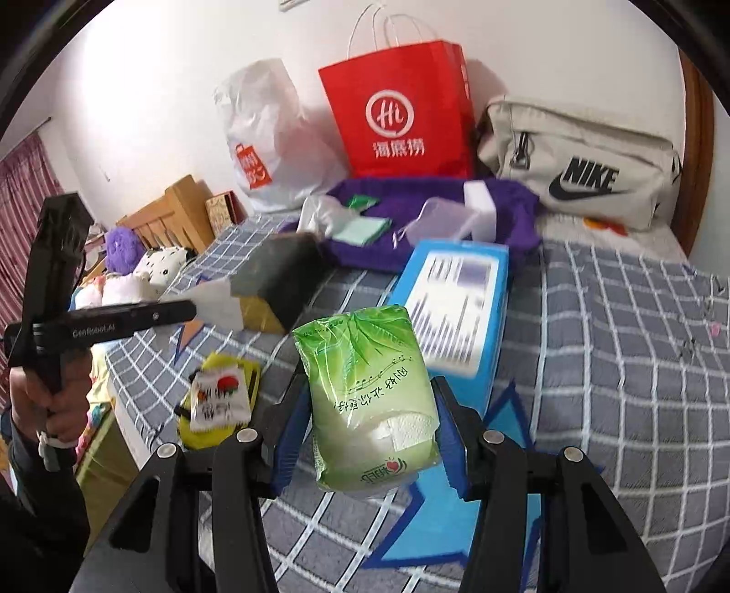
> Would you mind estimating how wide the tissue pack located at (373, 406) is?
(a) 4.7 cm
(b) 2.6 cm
a
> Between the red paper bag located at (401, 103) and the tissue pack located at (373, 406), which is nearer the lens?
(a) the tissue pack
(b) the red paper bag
a
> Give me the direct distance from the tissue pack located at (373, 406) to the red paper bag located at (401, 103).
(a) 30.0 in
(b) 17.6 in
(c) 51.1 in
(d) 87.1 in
b
